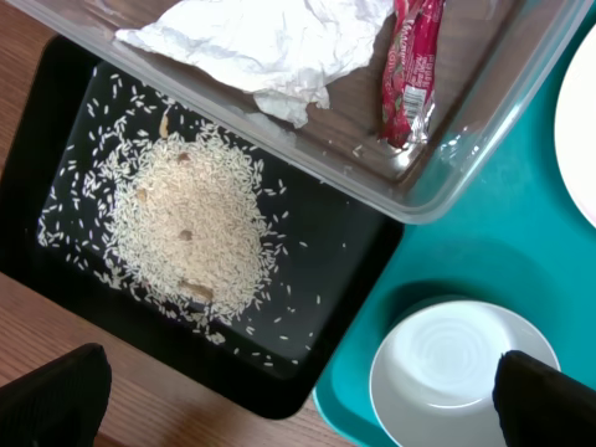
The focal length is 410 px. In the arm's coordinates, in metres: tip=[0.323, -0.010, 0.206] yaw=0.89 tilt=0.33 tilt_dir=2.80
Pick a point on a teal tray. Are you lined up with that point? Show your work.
Teal tray: pixel (514, 252)
Spot straight below the gripper: (337, 225)
Offset right in the picture ~ 0.128 m
Offset up in the picture ~ -0.016 m
Picture right, in the arm's axes = (cos(yaw), sin(yaw)) = (cos(0.89), sin(0.89)) = (0.629, 0.777)
Picture up, in the arm's axes = (-sin(yaw), cos(yaw)) = (-0.777, 0.629)
Move = offset right * picture right + offset up * picture up = 0.128 * (0.629, 0.777) + (-0.016) * (-0.777, 0.629) = (0.093, 0.089) m
Target = tip + move = (0.323, -0.010) + (0.093, 0.089) = (0.416, 0.079) m
Distance to move = sqrt(0.093**2 + 0.089**2) = 0.129 m
Lined up (within 0.02 m)? 0.129 >= 0.02, so no
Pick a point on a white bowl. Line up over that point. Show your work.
White bowl: pixel (442, 349)
Spot straight below the gripper: (337, 225)
Offset right in the picture ~ 0.081 m
Offset up in the picture ~ -0.092 m
Picture right, in the arm's axes = (cos(yaw), sin(yaw)) = (cos(0.89), sin(0.89)) = (0.629, 0.777)
Picture up, in the arm's axes = (-sin(yaw), cos(yaw)) = (-0.777, 0.629)
Move = offset right * picture right + offset up * picture up = 0.081 * (0.629, 0.777) + (-0.092) * (-0.777, 0.629) = (0.122, 0.005) m
Target = tip + move = (0.323, -0.010) + (0.122, 0.005) = (0.445, -0.005) m
Distance to move = sqrt(0.122**2 + 0.005**2) = 0.122 m
Lined up before moving (within 0.02 m)? 0.122 >= 0.02, so no
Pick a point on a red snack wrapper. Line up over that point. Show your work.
Red snack wrapper: pixel (409, 73)
Spot straight below the gripper: (337, 225)
Offset right in the picture ~ 0.042 m
Offset up in the picture ~ 0.099 m
Picture right, in the arm's axes = (cos(yaw), sin(yaw)) = (cos(0.89), sin(0.89)) = (0.629, 0.777)
Picture up, in the arm's axes = (-sin(yaw), cos(yaw)) = (-0.777, 0.629)
Move = offset right * picture right + offset up * picture up = 0.042 * (0.629, 0.777) + 0.099 * (-0.777, 0.629) = (-0.051, 0.095) m
Target = tip + move = (0.323, -0.010) + (-0.051, 0.095) = (0.272, 0.085) m
Distance to move = sqrt((-0.051)**2 + 0.095**2) = 0.108 m
Lined up before moving (within 0.02 m)? 0.108 >= 0.02, so no
